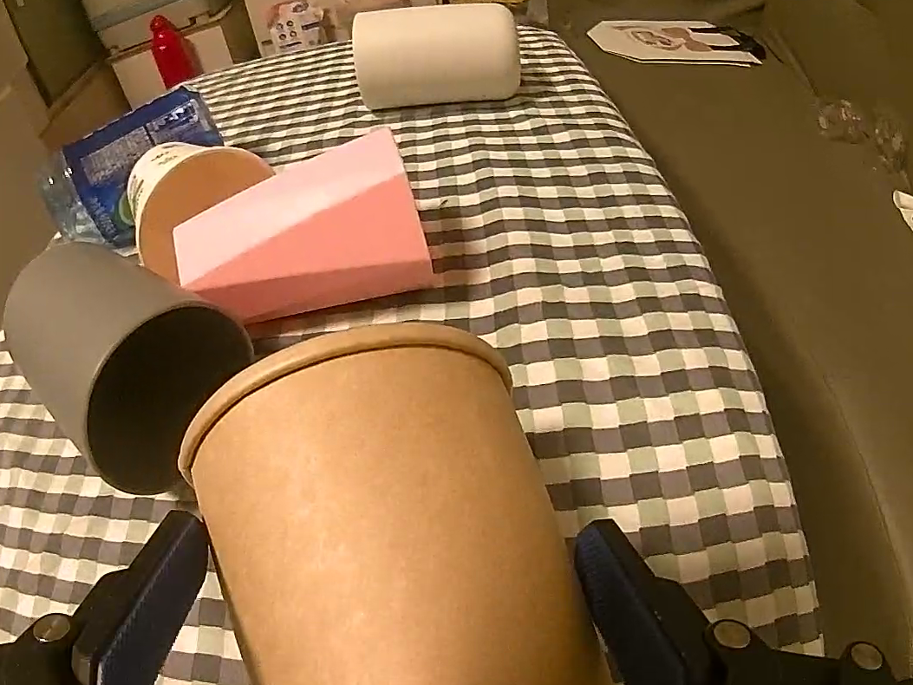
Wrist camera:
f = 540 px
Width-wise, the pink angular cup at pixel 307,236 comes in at 5.6 centimetres.
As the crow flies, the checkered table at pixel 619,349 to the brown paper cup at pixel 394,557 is 14.0 centimetres.
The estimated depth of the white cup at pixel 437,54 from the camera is 28.1 centimetres.
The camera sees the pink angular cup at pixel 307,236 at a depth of 18.4 centimetres.
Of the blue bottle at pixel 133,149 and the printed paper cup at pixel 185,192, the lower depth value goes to the printed paper cup.
